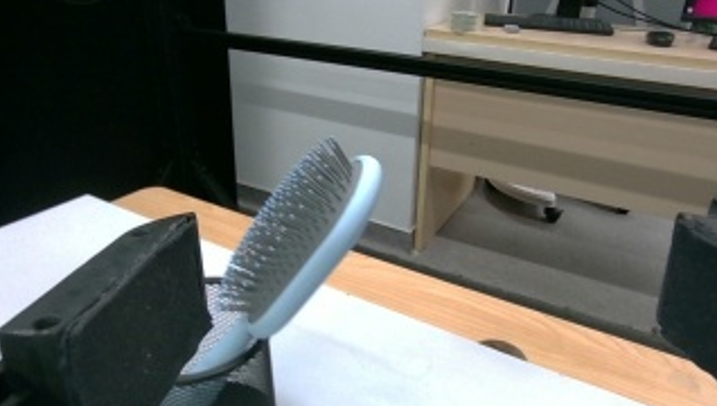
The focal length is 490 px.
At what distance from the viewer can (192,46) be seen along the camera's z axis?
1473 millimetres

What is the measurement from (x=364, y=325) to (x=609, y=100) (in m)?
0.750

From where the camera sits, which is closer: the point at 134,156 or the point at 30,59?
the point at 30,59

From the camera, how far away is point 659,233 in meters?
1.820

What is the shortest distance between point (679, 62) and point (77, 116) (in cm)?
157.3

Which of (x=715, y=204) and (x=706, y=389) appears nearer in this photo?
(x=706, y=389)

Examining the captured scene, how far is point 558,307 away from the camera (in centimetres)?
143.6

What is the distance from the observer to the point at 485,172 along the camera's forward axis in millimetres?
1472

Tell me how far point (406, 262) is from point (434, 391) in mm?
1282

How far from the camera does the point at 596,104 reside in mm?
1227

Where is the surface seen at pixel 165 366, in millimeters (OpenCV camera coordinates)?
(-31, 26, 81)

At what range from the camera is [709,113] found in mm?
845

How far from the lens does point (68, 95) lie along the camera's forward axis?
4.583 feet

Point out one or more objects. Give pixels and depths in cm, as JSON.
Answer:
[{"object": "hairbrush", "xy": [305, 233], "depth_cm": 23.8}, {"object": "wooden desk", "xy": [607, 134], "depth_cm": 124.0}]

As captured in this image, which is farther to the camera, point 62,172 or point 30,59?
point 62,172

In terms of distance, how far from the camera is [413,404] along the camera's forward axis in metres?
0.355

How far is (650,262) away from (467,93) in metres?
0.911

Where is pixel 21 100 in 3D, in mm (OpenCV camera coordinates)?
(-873, -267, 1315)
